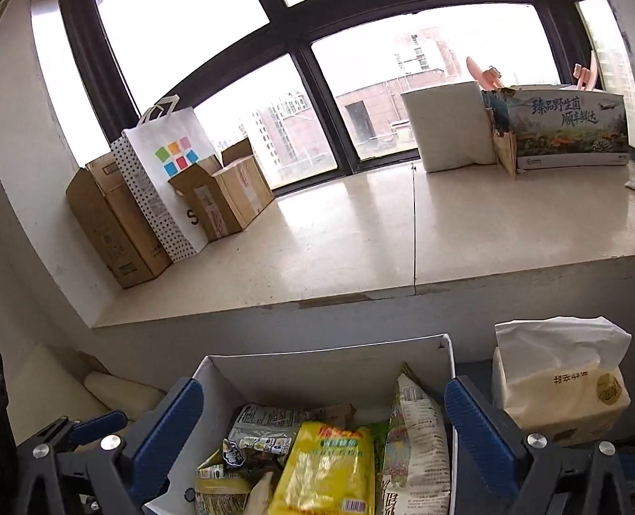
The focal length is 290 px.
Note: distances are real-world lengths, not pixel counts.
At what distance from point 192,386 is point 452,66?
841 millimetres

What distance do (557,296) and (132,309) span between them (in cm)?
81.7

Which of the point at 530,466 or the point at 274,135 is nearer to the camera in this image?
the point at 530,466

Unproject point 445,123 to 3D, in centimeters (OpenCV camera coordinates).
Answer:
(25.2, -27.6, 49.9)

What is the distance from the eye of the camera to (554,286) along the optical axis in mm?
228

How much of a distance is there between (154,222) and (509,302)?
79.9cm

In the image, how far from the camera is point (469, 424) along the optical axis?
0.079 m

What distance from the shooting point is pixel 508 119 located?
39.6cm

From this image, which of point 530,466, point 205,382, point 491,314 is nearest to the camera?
point 530,466

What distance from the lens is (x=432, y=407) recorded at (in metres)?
0.214

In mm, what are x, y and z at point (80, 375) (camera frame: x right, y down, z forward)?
(-1106, 497, 928)

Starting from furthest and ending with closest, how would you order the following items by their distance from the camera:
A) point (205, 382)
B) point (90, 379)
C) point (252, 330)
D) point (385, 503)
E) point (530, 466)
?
point (90, 379)
point (252, 330)
point (205, 382)
point (385, 503)
point (530, 466)

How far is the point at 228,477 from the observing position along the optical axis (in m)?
0.231

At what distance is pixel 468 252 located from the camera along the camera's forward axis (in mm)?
299

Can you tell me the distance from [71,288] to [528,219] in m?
1.082

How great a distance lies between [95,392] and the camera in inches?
34.31

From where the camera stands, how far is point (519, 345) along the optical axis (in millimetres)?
187

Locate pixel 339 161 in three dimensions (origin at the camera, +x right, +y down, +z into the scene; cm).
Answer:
(6.0, -27.6, 80.5)

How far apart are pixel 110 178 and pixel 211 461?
0.727m

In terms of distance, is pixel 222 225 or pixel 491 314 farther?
pixel 222 225

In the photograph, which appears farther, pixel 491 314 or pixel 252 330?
pixel 252 330

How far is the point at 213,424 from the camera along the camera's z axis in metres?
0.309

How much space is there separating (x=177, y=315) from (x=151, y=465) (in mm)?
447
